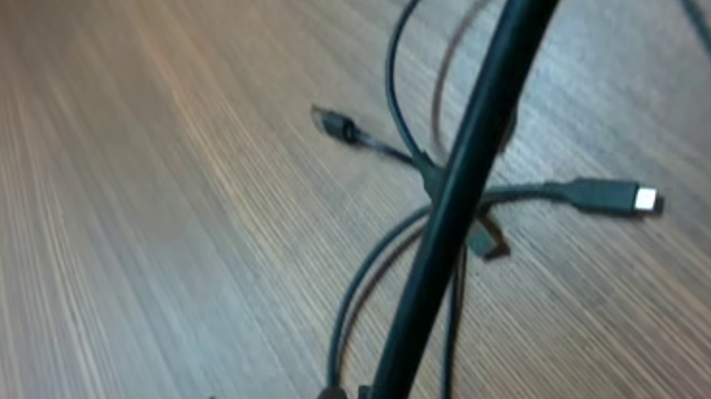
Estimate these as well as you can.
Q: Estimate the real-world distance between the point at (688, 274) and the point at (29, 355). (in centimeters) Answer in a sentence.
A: The estimated distance from the point at (29, 355) to the point at (688, 274) is 40.8cm.
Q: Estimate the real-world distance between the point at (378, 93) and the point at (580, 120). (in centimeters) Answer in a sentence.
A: The estimated distance from the point at (580, 120) to the point at (378, 93) is 10.2cm.
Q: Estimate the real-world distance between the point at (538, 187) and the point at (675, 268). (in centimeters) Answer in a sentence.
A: The estimated distance from the point at (675, 268) to the point at (538, 187) is 5.7cm.
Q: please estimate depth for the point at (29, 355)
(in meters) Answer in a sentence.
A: Looking through the camera, the point at (29, 355) is about 0.428m away.
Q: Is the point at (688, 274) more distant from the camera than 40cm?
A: no
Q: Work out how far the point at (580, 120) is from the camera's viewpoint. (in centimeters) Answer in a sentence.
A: From the viewpoint of this photo, the point at (580, 120) is 24.5cm away.
